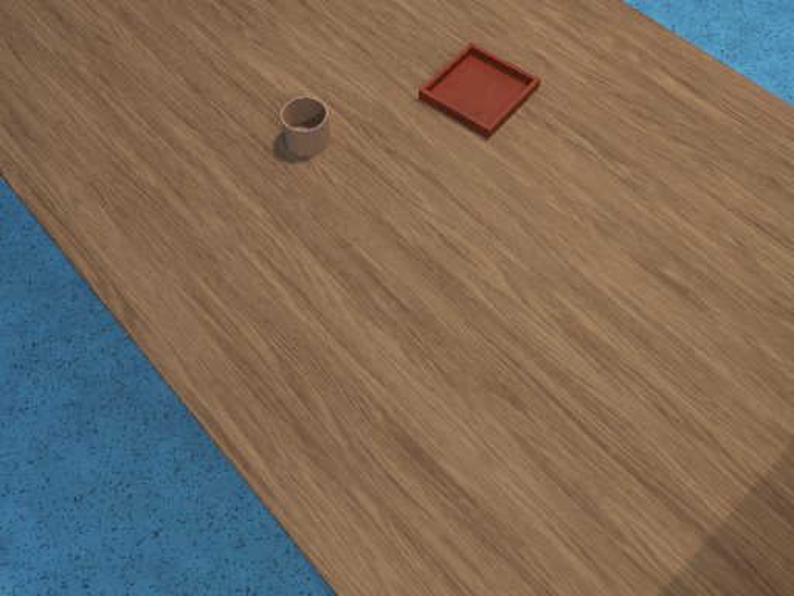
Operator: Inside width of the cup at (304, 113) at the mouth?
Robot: Approx. 5.6 centimetres.
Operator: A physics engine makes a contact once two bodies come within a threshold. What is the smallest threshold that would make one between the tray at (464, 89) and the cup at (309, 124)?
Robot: Approx. 13.5 centimetres.
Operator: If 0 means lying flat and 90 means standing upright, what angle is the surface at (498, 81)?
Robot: Approx. 0 degrees.
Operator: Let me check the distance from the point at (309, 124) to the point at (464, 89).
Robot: Approx. 22.1 centimetres.
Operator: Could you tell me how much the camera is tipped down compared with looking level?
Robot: Approx. 60 degrees.
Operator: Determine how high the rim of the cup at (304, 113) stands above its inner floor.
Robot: Approx. 4.3 centimetres.
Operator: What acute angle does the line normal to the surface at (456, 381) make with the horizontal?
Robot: Approx. 90 degrees.
